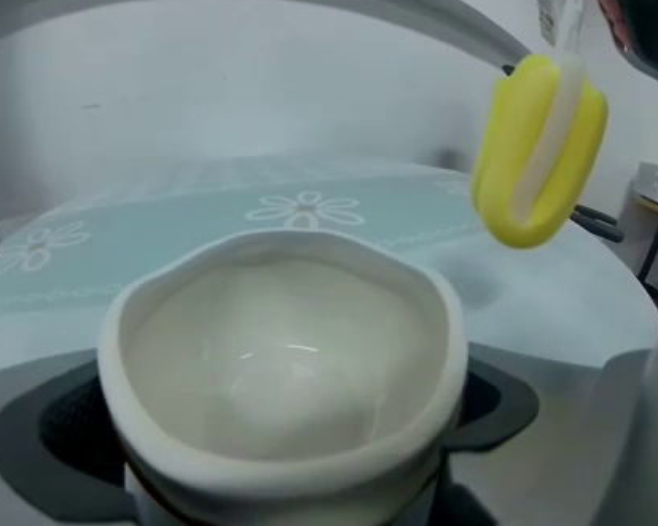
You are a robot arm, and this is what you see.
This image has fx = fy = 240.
> Depth difference? the spot at pixel (416,53) vs. the spot at pixel (228,215).
61.2 cm
> How far is the spot at pixel (423,204) located from the spot at pixel (370,115)?
80.4 cm
> Find the depth of the spot at pixel (107,220).
25.2 cm
> The spot at pixel (278,129) vs the spot at pixel (423,204), which is nearer the lens?
the spot at pixel (423,204)
